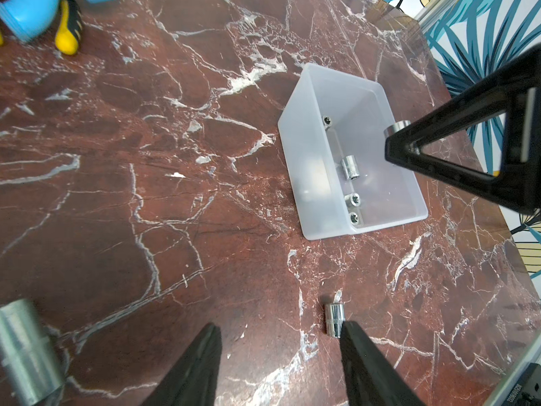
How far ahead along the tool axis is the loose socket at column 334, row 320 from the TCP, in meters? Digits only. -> 0.075
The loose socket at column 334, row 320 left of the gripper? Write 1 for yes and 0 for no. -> 0
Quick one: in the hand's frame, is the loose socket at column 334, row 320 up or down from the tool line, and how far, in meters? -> down by 0.092
